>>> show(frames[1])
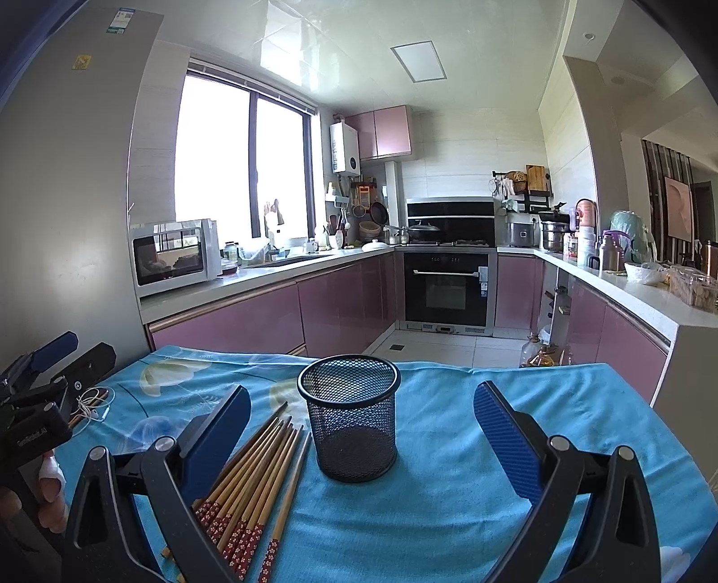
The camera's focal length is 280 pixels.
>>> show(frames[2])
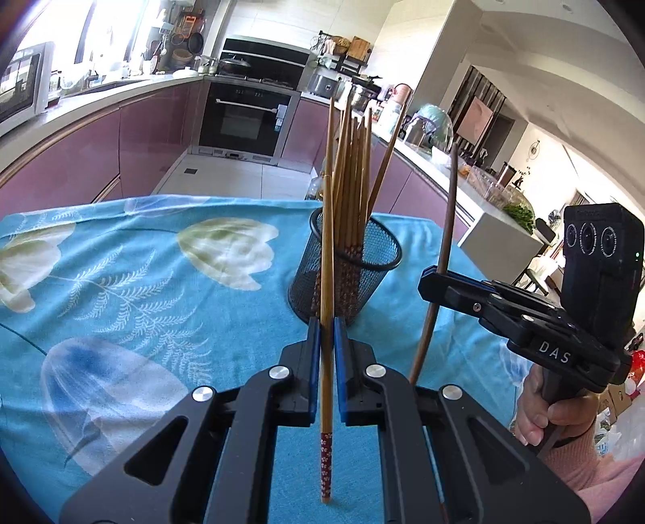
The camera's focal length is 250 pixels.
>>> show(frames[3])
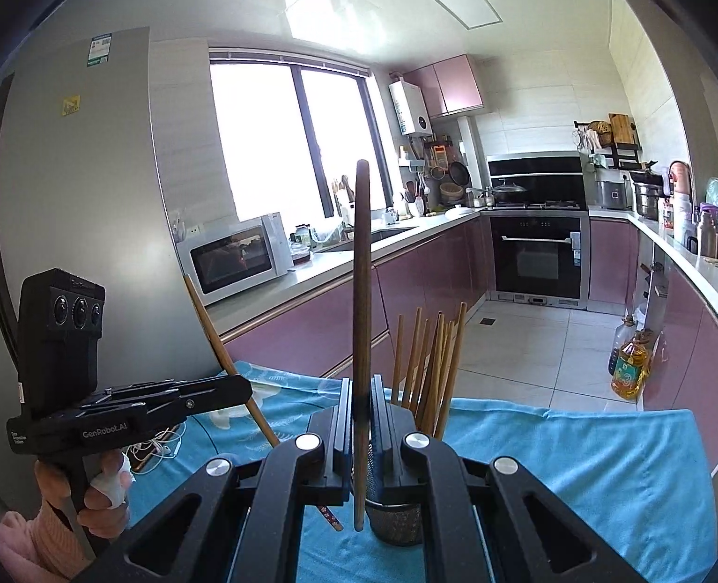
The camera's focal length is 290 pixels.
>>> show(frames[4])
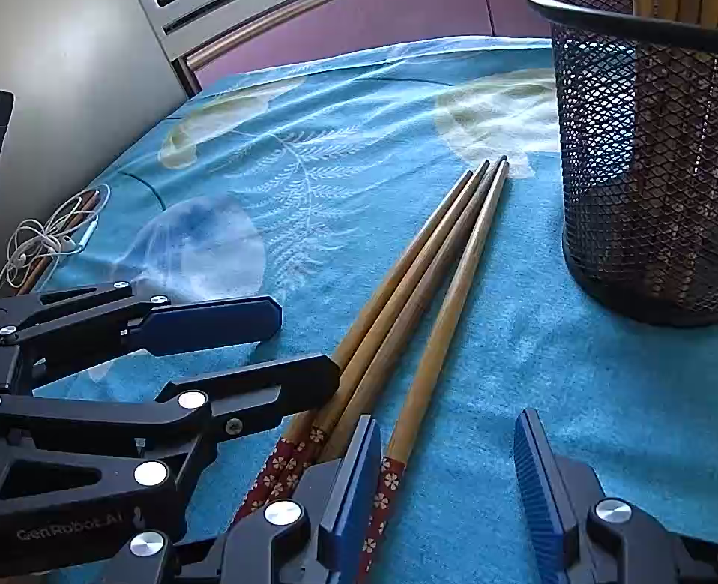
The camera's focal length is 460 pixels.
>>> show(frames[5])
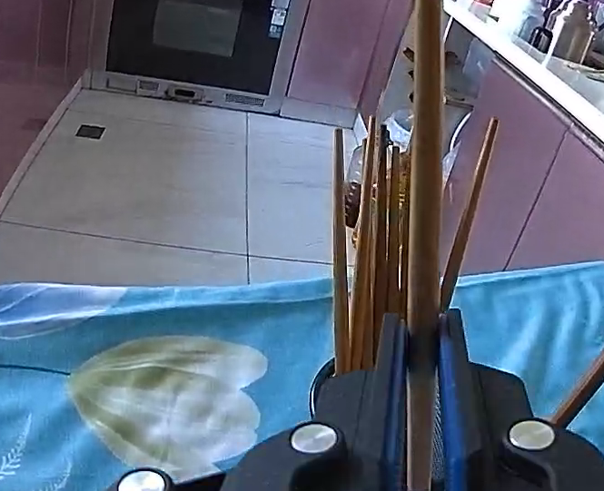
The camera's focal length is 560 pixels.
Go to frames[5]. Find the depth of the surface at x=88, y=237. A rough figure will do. around 1.6 meters
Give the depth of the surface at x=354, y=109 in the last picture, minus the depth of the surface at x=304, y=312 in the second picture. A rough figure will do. 2.3 meters
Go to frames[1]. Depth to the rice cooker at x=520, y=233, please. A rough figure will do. around 2.1 meters
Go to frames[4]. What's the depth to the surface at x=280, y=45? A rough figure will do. around 0.7 meters
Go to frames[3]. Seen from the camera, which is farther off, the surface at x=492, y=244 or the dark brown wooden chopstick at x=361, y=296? the surface at x=492, y=244
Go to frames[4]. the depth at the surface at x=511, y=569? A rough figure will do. around 0.1 meters
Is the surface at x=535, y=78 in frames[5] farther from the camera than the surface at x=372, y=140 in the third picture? no
